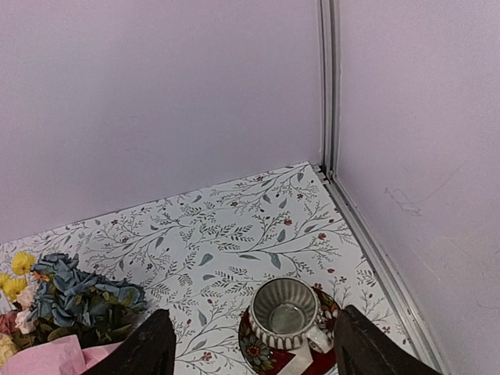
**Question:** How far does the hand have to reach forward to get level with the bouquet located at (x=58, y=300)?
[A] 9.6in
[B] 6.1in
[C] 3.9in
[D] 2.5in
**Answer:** B

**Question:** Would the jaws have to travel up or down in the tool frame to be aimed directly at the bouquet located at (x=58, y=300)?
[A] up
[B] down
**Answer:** B

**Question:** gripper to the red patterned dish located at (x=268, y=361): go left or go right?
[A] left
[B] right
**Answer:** B

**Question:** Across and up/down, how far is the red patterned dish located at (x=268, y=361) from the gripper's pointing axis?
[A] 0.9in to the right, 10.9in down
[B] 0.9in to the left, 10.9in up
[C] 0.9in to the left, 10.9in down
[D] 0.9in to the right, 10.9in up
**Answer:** A

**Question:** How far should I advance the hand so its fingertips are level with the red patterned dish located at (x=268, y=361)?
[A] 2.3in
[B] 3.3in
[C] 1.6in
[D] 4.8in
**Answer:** D

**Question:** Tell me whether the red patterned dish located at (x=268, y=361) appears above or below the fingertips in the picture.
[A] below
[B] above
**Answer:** A

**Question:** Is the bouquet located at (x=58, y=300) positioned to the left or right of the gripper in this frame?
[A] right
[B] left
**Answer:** B

